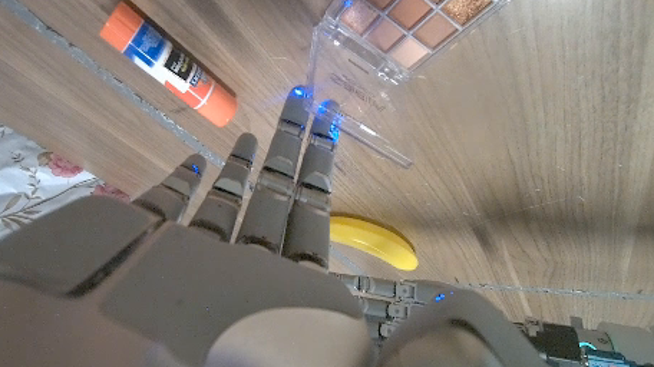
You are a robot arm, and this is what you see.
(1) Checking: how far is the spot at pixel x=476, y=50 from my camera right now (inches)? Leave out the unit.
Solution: 8.0
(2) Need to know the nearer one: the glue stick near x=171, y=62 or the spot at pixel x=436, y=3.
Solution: spot at pixel x=436, y=3
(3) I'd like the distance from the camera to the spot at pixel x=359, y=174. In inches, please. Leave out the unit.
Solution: 13.3
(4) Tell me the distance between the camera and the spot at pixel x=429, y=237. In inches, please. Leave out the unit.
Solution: 17.3
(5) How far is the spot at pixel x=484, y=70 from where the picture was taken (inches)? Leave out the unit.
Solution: 8.4
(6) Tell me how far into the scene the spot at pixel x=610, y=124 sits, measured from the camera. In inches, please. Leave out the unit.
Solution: 9.3
